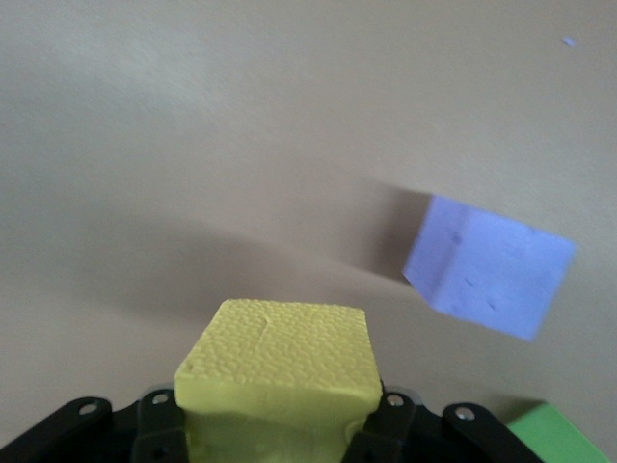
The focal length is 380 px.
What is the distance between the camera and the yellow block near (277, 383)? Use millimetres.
about 105 mm

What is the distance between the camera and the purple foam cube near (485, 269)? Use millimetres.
about 198 mm

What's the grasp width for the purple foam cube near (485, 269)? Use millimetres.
about 59 mm

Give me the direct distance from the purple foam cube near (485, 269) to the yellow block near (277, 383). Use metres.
about 0.140 m

